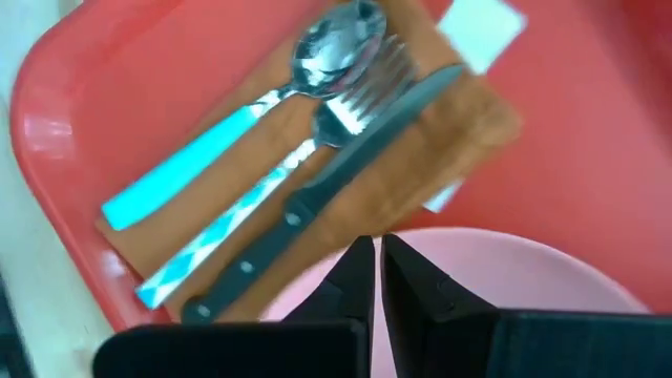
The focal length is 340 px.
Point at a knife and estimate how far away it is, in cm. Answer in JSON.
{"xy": [307, 201], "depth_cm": 19.0}
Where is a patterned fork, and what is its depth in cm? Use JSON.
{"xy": [358, 105], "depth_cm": 18.4}
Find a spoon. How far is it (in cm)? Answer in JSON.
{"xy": [339, 42], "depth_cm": 18.3}
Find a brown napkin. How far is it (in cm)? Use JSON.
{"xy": [465, 126], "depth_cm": 17.3}
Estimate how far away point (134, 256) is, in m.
0.210
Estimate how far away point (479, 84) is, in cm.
17.4
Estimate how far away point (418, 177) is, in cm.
17.9
